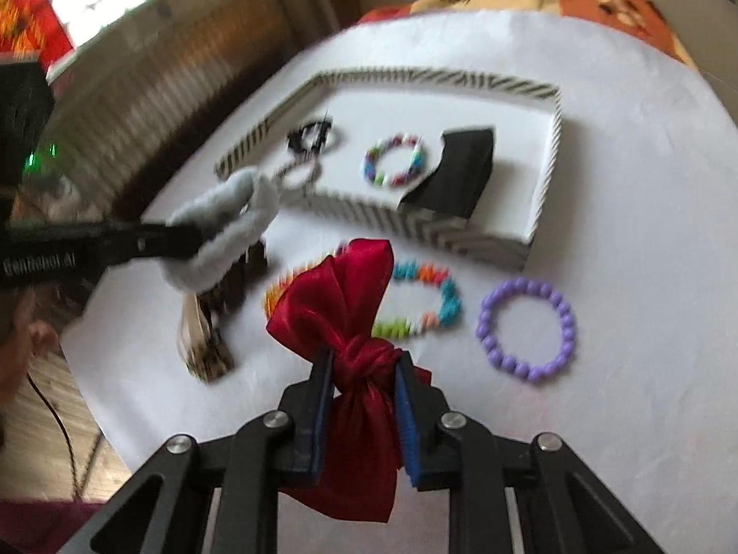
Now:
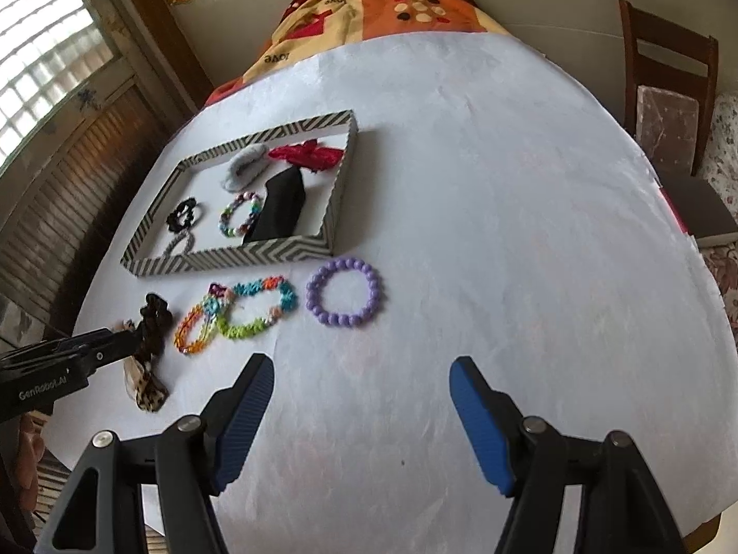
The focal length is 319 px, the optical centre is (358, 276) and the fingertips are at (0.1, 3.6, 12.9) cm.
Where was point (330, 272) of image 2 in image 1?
[515, 293]
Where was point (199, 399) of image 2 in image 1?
[278, 392]
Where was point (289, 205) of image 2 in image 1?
[477, 175]
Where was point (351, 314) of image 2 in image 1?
[532, 366]
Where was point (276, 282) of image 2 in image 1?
[440, 279]
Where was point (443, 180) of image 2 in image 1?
[649, 221]
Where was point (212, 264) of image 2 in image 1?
[344, 215]
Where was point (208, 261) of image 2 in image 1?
[339, 209]
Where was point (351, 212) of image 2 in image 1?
[547, 218]
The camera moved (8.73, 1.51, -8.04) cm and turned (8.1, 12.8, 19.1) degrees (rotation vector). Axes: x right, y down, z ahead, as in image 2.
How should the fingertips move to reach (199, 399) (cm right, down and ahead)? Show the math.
In image 1: (278, 392)
Lens distortion: too large to triangulate
Estimated depth: about 25.6 cm
Right of the camera: about -14.9 cm
Down from the camera: about 11.5 cm
From the fingertips = (right, down, depth) - fingertips = (-14.9, 11.5, 25.6) - (0.1, 3.6, 12.9) = (-15.0, 7.9, 12.7) cm
Is that point where the fingertips would close? no
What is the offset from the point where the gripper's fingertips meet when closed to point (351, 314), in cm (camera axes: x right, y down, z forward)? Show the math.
In image 1: (532, 366)
Lens distortion: too large to triangulate
Estimated depth: about 25.5 cm
Right of the camera = (x - centre x) * depth / focal length = (351 - 358) * 25.5 / 319 = -0.6 cm
Down from the camera = (y - centre y) * depth / focal length = (314 - 276) * 25.5 / 319 = 3.0 cm
From the fingertips = (right, down, depth) - fingertips = (-0.6, 3.0, 25.5) - (0.1, 3.6, 12.9) = (-0.7, -0.6, 12.6) cm
Is that point where the fingertips would close? no
